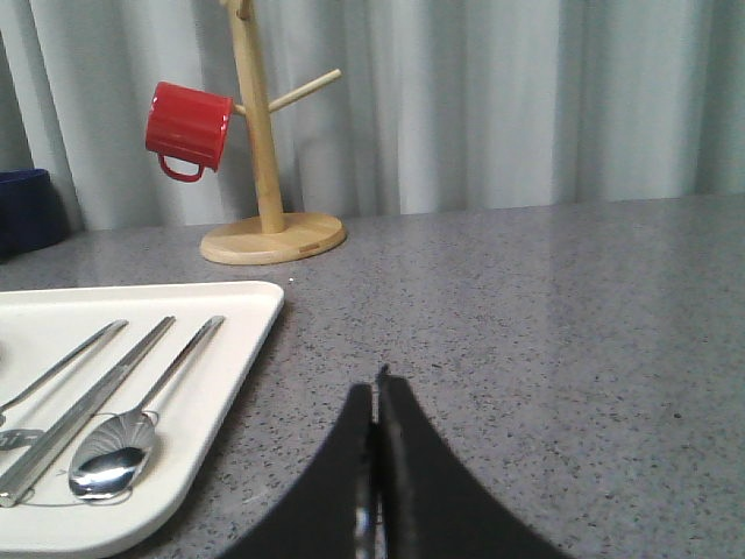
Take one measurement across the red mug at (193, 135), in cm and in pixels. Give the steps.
True size ≈ 6.6 cm
Edges: (147, 125), (223, 143)
Apparent size = sqrt((223 - 147)^2 + (143 - 125)^2) = 78 px
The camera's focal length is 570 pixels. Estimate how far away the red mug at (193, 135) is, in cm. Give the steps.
Depth = focal length * true size / apparent size = 570 * 6.6 / 78 = 48.2 cm
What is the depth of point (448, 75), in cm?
61.9
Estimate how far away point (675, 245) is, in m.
0.507
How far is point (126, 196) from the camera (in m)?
0.703
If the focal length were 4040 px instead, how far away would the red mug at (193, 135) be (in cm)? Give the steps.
Depth = focal length * true size / apparent size = 4040 * 6.6 / 78 = 341.8 cm
